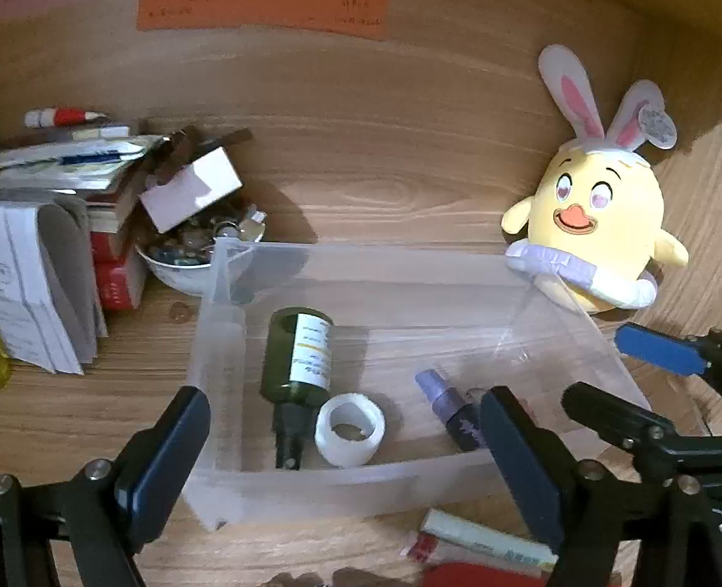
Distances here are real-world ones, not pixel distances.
The spot at 273,5 and the spot at 627,384 sit about 37.6 cm from each other.
The spot at 315,447 sits 21.7 cm from the camera.
Looking at the spot at 90,385 and the spot at 396,295, the one further back is the spot at 396,295.
The distance separating the spot at 336,364 and the spot at 90,385 is roughly 18.0 cm.
In camera coordinates, the spot at 627,384 has a depth of 19.7 cm.
From the spot at 396,295 to the spot at 418,289 it is 1.8 cm.
The distance from the camera to the spot at 336,364 is 27.0 cm.
